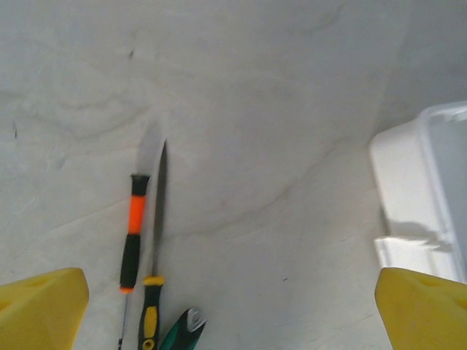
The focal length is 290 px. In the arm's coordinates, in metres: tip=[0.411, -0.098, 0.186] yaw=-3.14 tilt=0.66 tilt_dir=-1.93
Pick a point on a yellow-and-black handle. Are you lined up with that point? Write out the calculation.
Yellow-and-black handle: at (148, 335)
Going straight down, the gripper lands at: (181, 246)
Error right in the image ≈ -0.025 m
Error up in the image ≈ -0.066 m
Image right, in the arm's axes = (cos(yaw), sin(yaw)) = (cos(-3.14), sin(-3.14)) = (-1.000, -0.002)
Image up, in the arm's axes = (-sin(yaw), cos(yaw)) = (0.002, -1.000)
Move = error right * image right + error up * image up = -0.025 * (-1.000, -0.002) + (-0.066) * (0.002, -1.000) = (0.025, 0.066) m
Goal = tip + move = (0.411, -0.098) + (0.025, 0.066) = (0.436, -0.032) m
Distance to move = sqrt(0.025^2 + 0.066^2) = 0.071 m
Lined up (within 0.02 m)? 0.071 >= 0.02, so no
